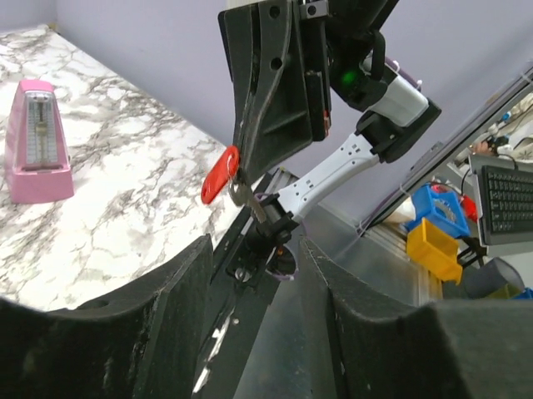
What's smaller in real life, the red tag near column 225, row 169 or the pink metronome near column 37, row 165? the red tag
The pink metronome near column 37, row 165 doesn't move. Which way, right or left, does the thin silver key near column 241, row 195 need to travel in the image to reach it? left
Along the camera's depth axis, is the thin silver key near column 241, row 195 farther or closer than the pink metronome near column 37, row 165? closer
